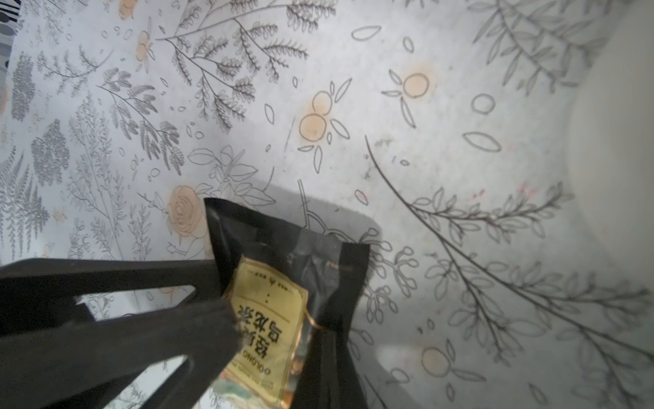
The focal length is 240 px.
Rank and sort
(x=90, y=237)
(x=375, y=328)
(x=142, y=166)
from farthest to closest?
(x=90, y=237) → (x=142, y=166) → (x=375, y=328)

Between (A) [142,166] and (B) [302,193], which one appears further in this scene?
(A) [142,166]

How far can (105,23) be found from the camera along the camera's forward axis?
17.7cm

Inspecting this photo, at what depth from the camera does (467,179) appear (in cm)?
8.0

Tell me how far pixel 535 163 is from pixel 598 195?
16 mm

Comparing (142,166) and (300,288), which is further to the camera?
(142,166)

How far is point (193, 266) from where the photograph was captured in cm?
11.2

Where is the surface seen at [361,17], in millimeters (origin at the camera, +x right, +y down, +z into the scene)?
(14, -68, 97)

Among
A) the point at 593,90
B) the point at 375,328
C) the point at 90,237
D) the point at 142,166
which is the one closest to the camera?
the point at 593,90

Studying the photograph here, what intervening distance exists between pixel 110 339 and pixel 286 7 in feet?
0.428

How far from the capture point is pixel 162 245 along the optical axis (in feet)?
0.478

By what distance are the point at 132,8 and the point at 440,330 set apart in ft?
0.807

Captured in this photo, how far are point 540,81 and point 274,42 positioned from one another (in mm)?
104

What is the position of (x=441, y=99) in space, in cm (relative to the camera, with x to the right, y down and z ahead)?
(3.9, -3.4, 8.4)

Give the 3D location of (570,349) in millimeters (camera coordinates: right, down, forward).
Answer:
(69, 38, 68)

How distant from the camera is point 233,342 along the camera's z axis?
0.252 ft

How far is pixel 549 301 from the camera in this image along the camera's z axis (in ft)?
0.232

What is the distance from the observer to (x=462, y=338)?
79 mm

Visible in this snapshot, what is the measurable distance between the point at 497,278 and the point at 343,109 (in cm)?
7.7

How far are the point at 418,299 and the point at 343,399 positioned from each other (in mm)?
39

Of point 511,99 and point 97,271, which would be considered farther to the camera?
point 97,271

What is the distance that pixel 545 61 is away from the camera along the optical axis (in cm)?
7.2

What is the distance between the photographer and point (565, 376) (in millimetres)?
69
